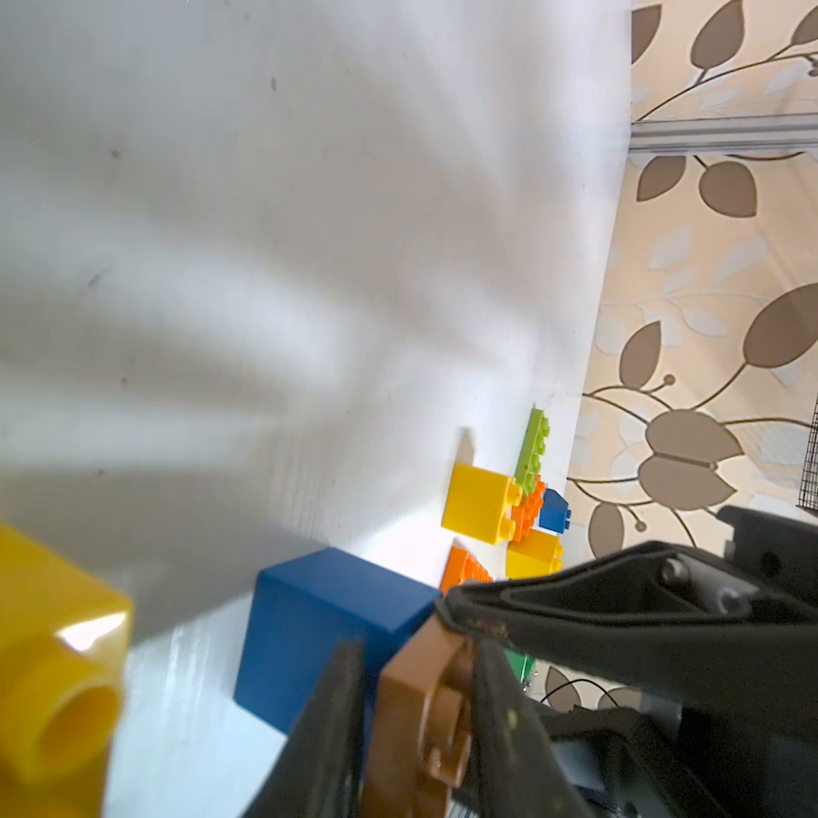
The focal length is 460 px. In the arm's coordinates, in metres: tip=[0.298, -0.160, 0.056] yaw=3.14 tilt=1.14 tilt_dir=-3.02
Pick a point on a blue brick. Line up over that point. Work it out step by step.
Blue brick: pixel (326, 598)
Where the gripper would land: (321, 625)
Error right in the image ≈ 0.003 m
Error up in the image ≈ 0.005 m
Image right, in the arm's axes = (cos(yaw), sin(yaw)) = (cos(3.14), sin(3.14)) = (-1.000, 0.002)
Image up, in the arm's axes = (-sin(yaw), cos(yaw)) = (-0.002, -1.000)
Move = error right × image right + error up × image up = 0.003 × (-1.000, 0.002) + 0.005 × (-0.002, -1.000) = (-0.003, -0.005) m
Goal = tip + move = (0.298, -0.160) + (-0.003, -0.005) = (0.295, -0.165) m
Length of the move = √((-0.003)² + (-0.005)²) = 0.006 m
Lined up already (within 0.02 m)? 0.006 < 0.02, so yes
